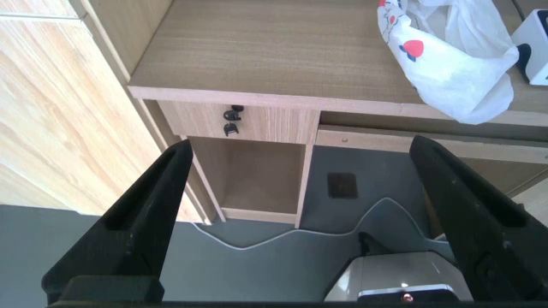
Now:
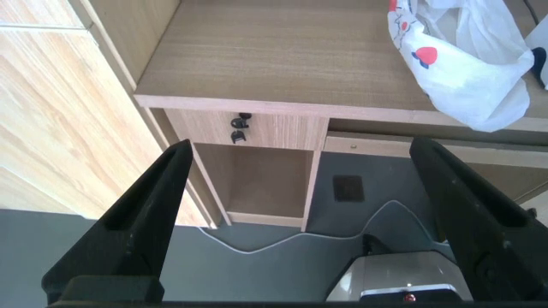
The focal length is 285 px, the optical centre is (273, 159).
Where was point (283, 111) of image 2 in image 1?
[275, 103]
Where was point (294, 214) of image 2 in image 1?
[287, 210]
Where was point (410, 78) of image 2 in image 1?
[399, 71]
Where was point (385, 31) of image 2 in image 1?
[375, 26]
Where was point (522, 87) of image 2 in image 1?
[507, 82]
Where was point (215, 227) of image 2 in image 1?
[209, 223]
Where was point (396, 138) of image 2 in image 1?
[387, 132]
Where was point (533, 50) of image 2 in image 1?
[519, 46]
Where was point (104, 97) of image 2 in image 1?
[97, 89]
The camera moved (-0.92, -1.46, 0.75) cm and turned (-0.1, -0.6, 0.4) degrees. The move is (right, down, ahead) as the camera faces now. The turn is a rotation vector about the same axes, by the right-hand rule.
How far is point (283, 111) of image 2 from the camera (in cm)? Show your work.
Match in image 1: (275, 103)
Lens distortion: small
Corrected for the turn = (275, 103) rotated by (0.1, 0.6, -0.4) degrees = (278, 102)
Disparity in y = 102 - 111 = -9 px, too small to triangulate
Depth ≈ 44.7 cm
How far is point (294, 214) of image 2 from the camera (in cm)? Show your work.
Match in image 1: (287, 210)
Lens distortion: small
Corrected for the turn = (287, 210) rotated by (0.1, 0.6, -0.4) degrees = (290, 209)
Disparity in y = 209 - 214 = -5 px, too small to triangulate
Depth ≈ 96.0 cm
